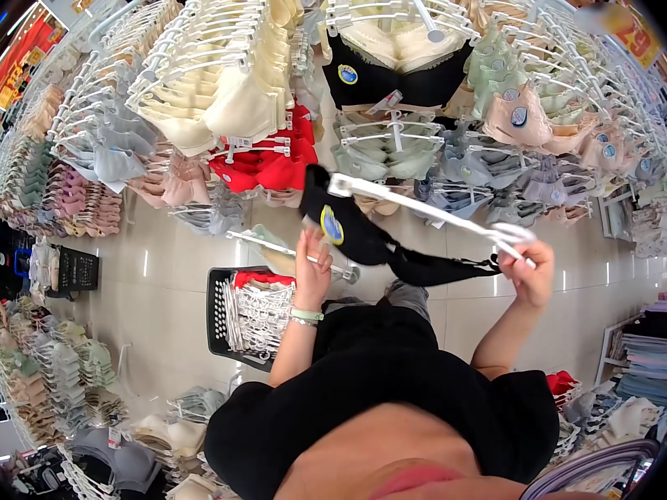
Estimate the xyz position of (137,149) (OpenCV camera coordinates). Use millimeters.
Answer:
(-517, -269, 495)

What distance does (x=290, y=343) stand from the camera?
441mm

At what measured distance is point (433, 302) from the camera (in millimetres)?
1361

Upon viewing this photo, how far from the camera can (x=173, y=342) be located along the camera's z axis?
1515 millimetres

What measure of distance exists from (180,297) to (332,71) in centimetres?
165.9

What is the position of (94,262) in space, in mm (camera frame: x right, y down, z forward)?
(-1917, 107, 1382)

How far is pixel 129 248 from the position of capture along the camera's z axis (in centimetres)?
146.9

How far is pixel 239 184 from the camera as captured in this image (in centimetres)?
74.1

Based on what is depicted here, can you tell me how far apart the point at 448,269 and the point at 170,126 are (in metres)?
0.55

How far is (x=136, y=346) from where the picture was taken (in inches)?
56.00

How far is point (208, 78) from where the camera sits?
425 millimetres

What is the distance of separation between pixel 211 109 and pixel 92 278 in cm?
203.1

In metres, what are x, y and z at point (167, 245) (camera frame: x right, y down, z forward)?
(-1.167, -0.031, 1.534)

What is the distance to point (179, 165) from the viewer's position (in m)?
0.72

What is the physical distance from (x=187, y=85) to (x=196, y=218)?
2.565 ft

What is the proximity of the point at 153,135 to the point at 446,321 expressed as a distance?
1613 millimetres

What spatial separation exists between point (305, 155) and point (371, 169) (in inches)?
9.03

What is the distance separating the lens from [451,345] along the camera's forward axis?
136.2 centimetres
